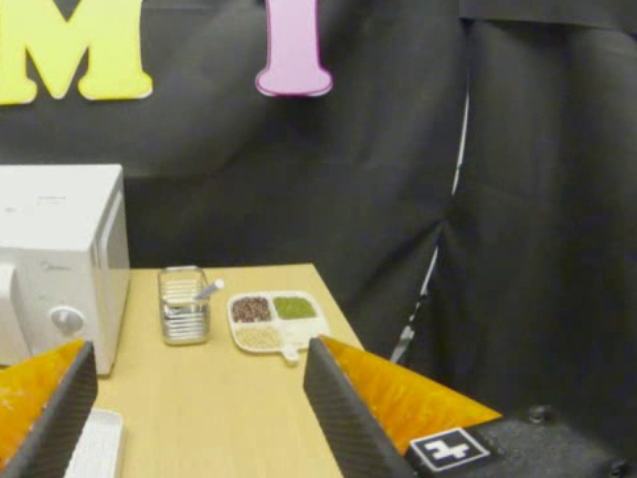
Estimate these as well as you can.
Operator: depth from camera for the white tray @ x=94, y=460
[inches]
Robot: 14.3 inches
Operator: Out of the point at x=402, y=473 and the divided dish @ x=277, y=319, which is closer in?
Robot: the point at x=402, y=473
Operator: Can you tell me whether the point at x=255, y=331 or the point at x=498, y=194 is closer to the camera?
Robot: the point at x=255, y=331
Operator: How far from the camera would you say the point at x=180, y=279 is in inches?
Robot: 25.6 inches
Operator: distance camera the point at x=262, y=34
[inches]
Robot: 29.2 inches
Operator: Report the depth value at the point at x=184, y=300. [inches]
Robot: 24.4 inches
